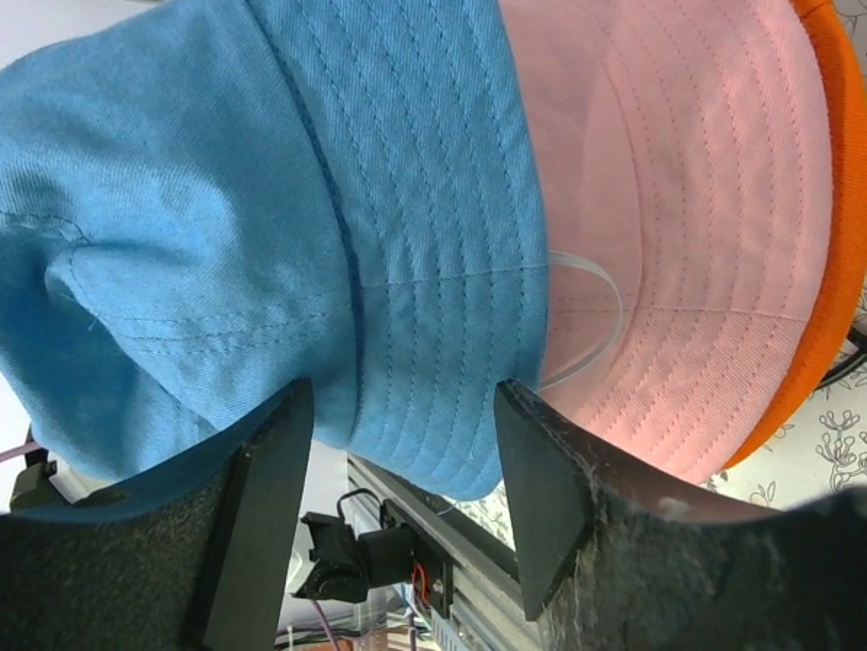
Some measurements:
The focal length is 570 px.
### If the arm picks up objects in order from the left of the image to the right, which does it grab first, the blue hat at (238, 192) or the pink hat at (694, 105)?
the blue hat

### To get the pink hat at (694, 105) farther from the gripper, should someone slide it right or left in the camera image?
right

